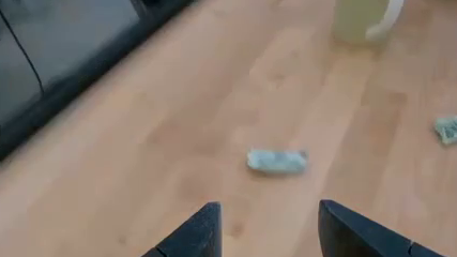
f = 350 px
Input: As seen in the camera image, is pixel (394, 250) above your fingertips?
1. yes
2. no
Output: 2.
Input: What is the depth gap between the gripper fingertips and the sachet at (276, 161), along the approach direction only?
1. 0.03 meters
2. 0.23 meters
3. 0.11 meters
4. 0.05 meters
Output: 2.
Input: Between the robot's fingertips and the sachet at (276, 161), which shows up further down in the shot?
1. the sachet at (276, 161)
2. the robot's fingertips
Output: 2.
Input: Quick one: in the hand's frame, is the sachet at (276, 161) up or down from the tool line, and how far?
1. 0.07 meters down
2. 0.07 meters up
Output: 1.
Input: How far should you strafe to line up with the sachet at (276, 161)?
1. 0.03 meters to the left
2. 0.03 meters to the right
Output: 2.
